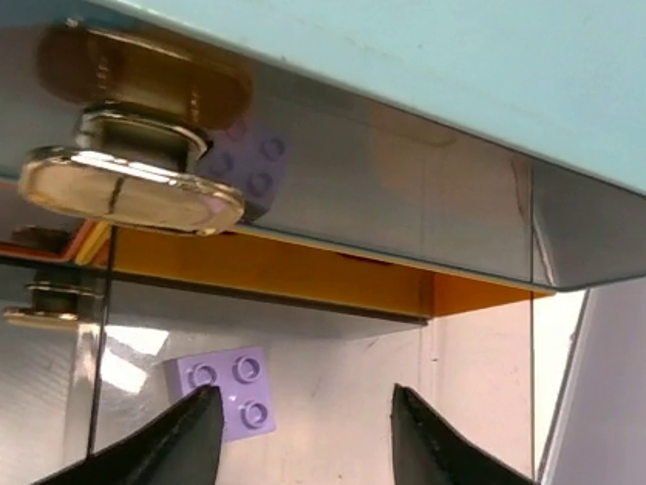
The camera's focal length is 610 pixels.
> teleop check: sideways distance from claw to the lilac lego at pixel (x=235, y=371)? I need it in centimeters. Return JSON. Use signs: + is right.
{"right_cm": -3}
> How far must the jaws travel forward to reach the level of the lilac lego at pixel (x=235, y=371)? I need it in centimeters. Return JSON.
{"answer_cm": 4}
